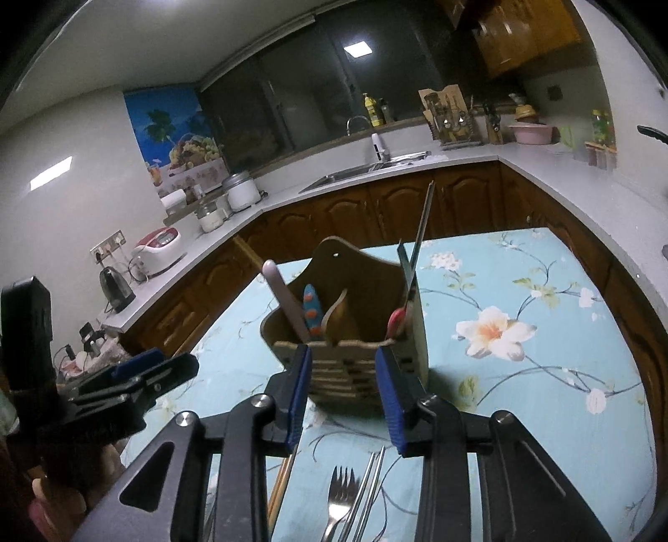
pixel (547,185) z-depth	0.51 meters.
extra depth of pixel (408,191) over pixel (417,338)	1.03 meters.
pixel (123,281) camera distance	0.93 meters.
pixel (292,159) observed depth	1.86 meters.
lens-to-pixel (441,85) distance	1.28 meters.
